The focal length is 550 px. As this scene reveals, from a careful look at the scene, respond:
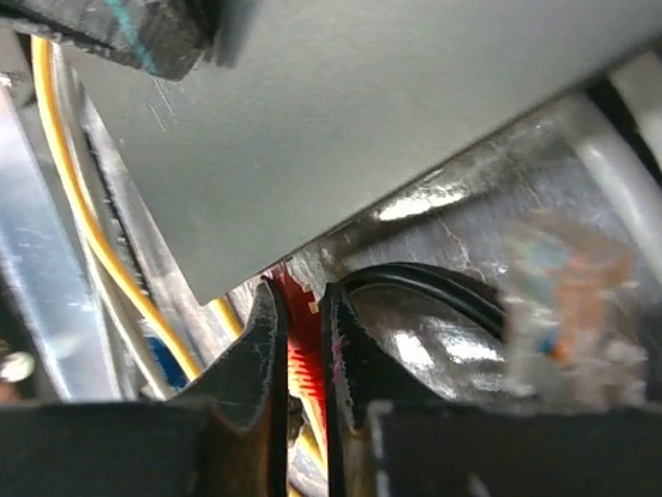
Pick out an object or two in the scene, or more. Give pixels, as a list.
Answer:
- bendy red wire [301, 340]

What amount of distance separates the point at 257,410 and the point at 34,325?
73.5cm

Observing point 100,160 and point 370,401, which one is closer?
point 370,401

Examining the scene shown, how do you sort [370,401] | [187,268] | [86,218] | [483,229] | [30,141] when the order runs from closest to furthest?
[370,401]
[483,229]
[187,268]
[86,218]
[30,141]

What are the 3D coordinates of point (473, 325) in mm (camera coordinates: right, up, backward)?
(32, -17, -125)

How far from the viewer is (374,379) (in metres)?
0.085

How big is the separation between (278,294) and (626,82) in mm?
87

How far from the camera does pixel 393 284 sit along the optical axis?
0.443 ft

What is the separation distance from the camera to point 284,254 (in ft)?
0.400

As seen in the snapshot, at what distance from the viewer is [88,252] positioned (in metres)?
0.282

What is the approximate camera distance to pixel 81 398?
0.642 m

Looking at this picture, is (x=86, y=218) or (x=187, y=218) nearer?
(x=187, y=218)

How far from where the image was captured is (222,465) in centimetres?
4.7

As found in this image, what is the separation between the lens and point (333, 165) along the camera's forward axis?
0.308 ft

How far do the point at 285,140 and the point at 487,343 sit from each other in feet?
0.210

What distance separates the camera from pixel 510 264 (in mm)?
111

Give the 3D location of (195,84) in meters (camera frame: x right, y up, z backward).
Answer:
(-0.030, 0.036, -0.119)

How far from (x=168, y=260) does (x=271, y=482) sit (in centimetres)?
19.5
